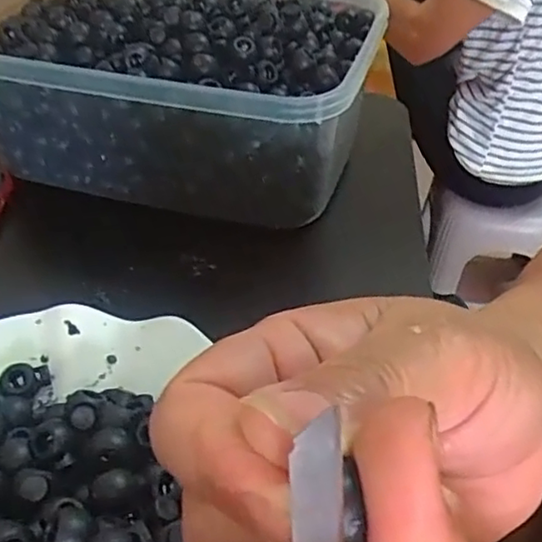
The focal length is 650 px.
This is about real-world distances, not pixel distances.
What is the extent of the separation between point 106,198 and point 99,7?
0.363ft

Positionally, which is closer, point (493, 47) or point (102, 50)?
point (102, 50)

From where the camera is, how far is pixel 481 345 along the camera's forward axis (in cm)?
14.8

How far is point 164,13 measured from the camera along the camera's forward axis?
356 mm

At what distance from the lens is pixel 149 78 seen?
0.320m

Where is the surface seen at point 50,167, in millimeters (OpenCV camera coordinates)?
(-131, -61, 389)

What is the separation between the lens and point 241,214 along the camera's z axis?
37.9 centimetres

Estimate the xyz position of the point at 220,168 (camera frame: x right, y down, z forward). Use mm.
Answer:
(-28, -56, 353)

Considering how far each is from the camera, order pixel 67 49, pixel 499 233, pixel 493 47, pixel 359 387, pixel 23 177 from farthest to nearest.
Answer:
pixel 499 233 → pixel 493 47 → pixel 23 177 → pixel 67 49 → pixel 359 387

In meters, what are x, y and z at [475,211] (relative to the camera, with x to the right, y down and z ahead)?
(0.360, -0.105, 1.120)

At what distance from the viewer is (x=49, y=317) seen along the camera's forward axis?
0.287m

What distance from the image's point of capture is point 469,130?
105.3 cm

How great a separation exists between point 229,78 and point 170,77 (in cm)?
3.6

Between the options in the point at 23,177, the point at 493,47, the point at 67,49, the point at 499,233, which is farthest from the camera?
the point at 499,233

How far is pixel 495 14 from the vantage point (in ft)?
2.985

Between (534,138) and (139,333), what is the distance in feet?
3.066

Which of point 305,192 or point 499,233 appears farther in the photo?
point 499,233

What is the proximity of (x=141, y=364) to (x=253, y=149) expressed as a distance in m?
0.128

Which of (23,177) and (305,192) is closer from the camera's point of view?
(305,192)

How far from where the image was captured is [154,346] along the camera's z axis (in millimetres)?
281

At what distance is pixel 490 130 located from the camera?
1.032 metres

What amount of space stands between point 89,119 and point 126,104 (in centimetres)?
3.1

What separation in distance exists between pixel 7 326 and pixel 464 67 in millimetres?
924
